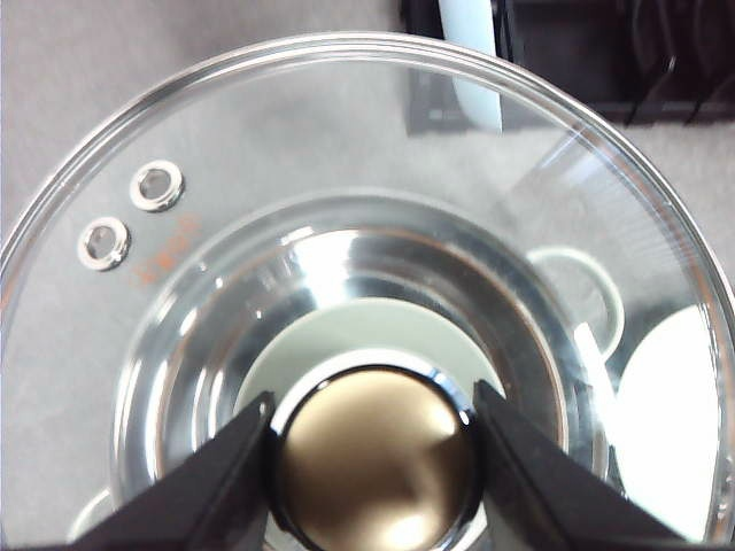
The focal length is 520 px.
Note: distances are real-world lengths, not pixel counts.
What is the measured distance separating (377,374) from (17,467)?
0.374 meters

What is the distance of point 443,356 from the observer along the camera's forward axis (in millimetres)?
137

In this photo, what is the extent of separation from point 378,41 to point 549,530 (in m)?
0.162

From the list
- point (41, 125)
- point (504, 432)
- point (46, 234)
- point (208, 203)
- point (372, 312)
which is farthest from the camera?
point (41, 125)

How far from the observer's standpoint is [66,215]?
0.173 m

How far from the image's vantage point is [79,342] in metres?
0.188

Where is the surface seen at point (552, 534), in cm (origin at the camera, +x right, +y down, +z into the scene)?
(2.5, 3.8, 7.7)

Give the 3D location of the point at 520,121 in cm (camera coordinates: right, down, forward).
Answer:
(5.2, -5.7, 19.5)

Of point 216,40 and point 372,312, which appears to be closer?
point 372,312

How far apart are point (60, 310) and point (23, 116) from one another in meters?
0.341

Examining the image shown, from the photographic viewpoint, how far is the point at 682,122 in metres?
0.460

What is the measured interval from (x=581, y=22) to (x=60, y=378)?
0.484m

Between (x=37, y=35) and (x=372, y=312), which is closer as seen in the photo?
(x=372, y=312)

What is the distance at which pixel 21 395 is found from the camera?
0.170 meters

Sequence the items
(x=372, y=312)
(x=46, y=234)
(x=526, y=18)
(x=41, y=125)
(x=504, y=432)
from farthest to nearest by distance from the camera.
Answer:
(x=526, y=18) > (x=41, y=125) > (x=46, y=234) > (x=372, y=312) > (x=504, y=432)

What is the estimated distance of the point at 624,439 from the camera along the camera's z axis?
0.661ft

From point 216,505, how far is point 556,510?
5.1cm

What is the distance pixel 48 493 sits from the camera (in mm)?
372

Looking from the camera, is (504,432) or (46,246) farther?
(46,246)

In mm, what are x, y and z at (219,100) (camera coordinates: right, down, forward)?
(-56, -60, 182)

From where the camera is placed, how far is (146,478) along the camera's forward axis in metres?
0.198

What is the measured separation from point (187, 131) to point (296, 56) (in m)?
0.046

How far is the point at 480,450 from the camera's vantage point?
0.110 metres
